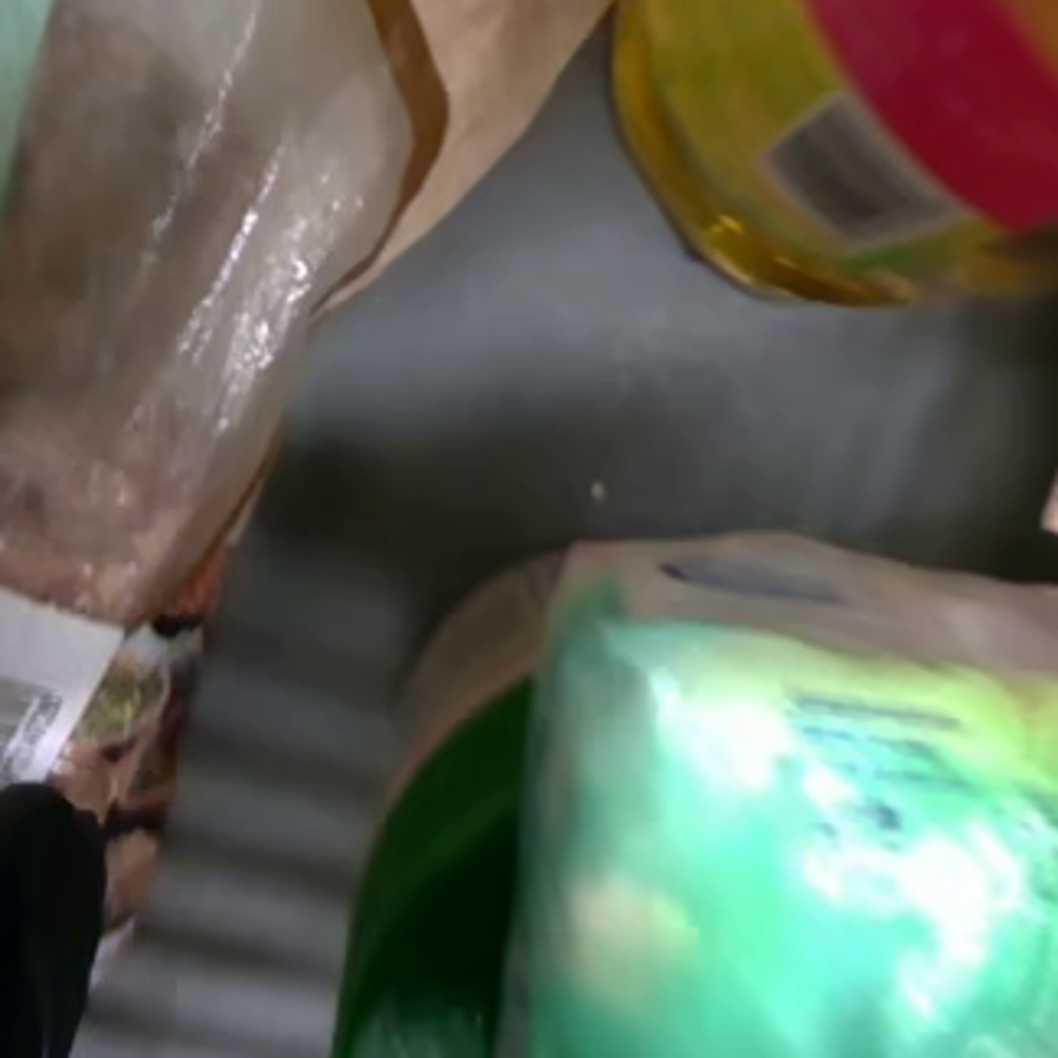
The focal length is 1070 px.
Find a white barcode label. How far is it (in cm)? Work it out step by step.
Location: (844, 171)
Endpoints: (801, 124), (910, 237)
Size in pixels = √((910 − 801)² + (237 − 124)²) = 157 px
Physical size ≈ 1.6 cm
Depth = focal length × physical size / size in pixels = 1070 × 1.6 / 157 = 10.9 cm
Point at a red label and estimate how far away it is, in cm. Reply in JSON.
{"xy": [1004, 132], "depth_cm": 7.7}
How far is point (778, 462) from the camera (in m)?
0.168
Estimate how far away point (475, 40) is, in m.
0.141
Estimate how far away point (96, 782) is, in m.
0.141
